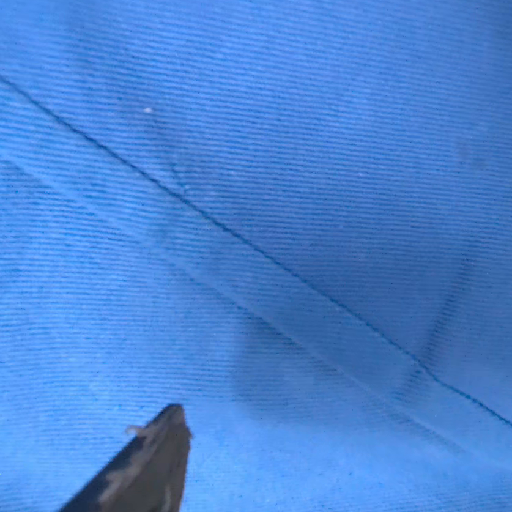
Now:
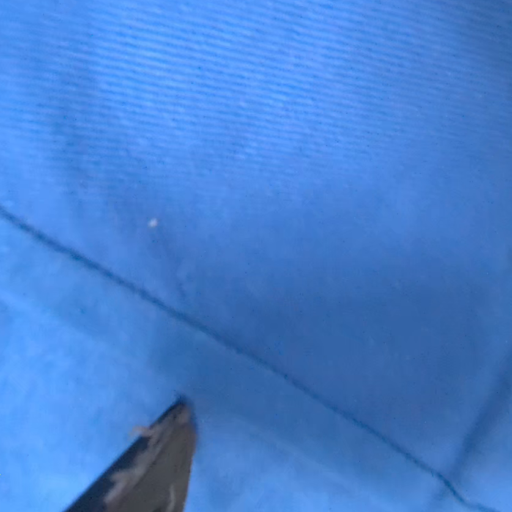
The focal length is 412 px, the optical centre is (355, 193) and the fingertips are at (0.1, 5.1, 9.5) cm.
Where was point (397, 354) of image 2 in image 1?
[365, 237]
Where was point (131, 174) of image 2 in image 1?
[129, 69]
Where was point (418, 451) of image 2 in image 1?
[393, 332]
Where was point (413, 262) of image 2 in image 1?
[373, 153]
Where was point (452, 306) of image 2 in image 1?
[411, 193]
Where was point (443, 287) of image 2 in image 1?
[401, 176]
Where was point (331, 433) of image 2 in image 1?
[312, 311]
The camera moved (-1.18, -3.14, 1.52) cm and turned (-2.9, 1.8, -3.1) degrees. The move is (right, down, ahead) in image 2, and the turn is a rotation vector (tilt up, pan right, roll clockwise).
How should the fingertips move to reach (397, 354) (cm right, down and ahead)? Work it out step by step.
Same point in image 1: (365, 237)
Lens distortion: small
Corrected for the turn = (365, 237) rotated by (2.9, -1.8, 3.1) degrees = (350, 216)
Disparity in y = 216 - 354 = -138 px
Pixels from centre = 216 - 193 = 23 px
Depth = (focal length * move down - pixels from centre * move ahead) / disparity = (412 * (-3.14) - 23 * 1.52) / (-138) = (-1293.68 - 34.96) / (-138) = -1328.64 / (-138) = 9.6 cm
Right of the camera ~ 1.0 cm
Down from the camera ~ 3.5 cm
Offset = (right, down, depth) - fingertips = (1.0, 3.5, 9.6) - (0.1, 5.1, 9.5) = (0.9, -1.6, 0.1) cm
Would the fingertips close on that exact spot? maybe
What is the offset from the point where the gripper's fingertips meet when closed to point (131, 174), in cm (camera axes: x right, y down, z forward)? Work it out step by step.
Same point in image 1: (129, 69)
Lens distortion: small
Corrected for the turn = (129, 69) rotated by (2.9, -1.8, 3.1) degrees = (116, 30)
Disparity in y = 30 - 174 = -144 px
Pixels from centre = 30 - 193 = -163 px
Depth = (focal length * move down - pixels from centre * move ahead) / disparity = (412 * (-3.14) - (-163) * 1.52) / (-144) = (-1293.68 - (-247.76)) / (-144) = -1045.92 / (-144) = 7.3 cm
Right of the camera = (x - centre x) * depth / focal length = (131 - 355) * 7.3 / 412 = -4.0 cm
Down from the camera = (y - centre y) * depth / focal length = (174 - 193) * 7.3 / 412 = -0.3 cm
Offset = (right, down, depth) - fingertips = (-4.0, -0.3, 7.3) - (0.1, 5.1, 9.5) = (-4.1, -5.4, -2.2) cm
Would the fingertips close on that exact spot? no
